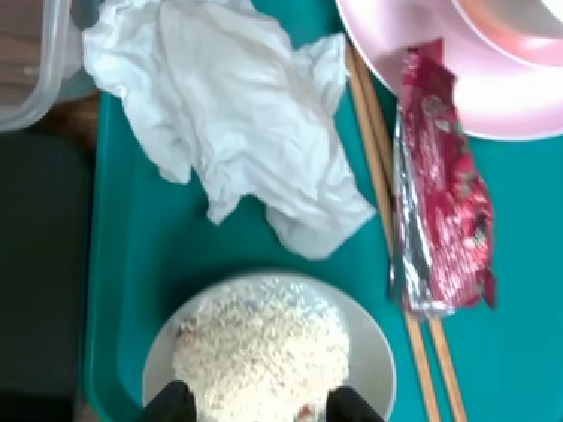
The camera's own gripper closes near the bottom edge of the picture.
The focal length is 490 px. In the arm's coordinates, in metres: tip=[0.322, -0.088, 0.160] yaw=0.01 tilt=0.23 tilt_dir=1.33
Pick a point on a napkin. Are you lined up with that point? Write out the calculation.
Napkin: at (233, 108)
Where the gripper would land: (243, 227)
Offset right in the image ~ -0.005 m
Offset up in the image ~ 0.059 m
Image right, in the arm's axes = (cos(yaw), sin(yaw)) = (cos(0.01), sin(0.01)) = (1.000, 0.010)
Image up, in the arm's axes = (-sin(yaw), cos(yaw)) = (-0.010, 1.000)
Move = offset right * image right + offset up * image up = -0.005 * (1.000, 0.010) + 0.059 * (-0.010, 1.000) = (-0.006, 0.059) m
Goal = tip + move = (0.322, -0.088) + (-0.006, 0.059) = (0.316, -0.029) m
Distance to move = sqrt((-0.006)**2 + 0.059**2) = 0.059 m
Lined up (within 0.02 m)? 0.059 >= 0.02, so no
